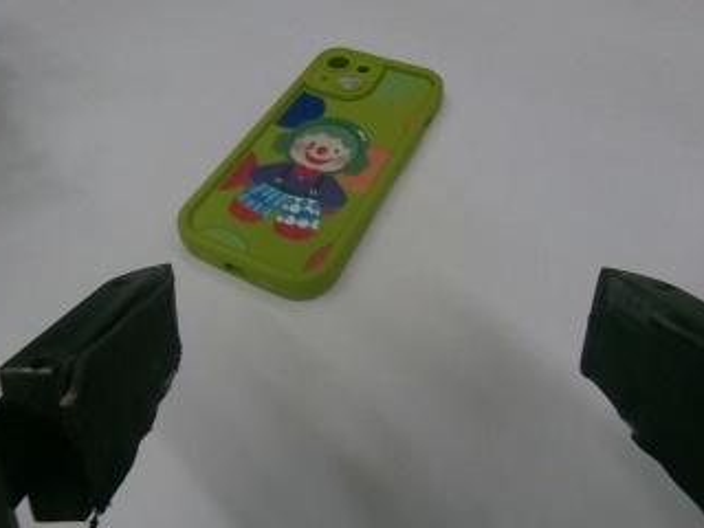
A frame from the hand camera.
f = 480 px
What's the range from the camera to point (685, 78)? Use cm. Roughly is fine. ~27 centimetres
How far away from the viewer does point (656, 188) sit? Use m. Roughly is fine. ~0.22 metres
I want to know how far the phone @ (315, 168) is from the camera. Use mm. ~221 millimetres
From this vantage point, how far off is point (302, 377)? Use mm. ~176 millimetres
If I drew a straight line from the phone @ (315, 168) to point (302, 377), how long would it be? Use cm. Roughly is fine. ~10 centimetres
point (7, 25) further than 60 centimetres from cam No
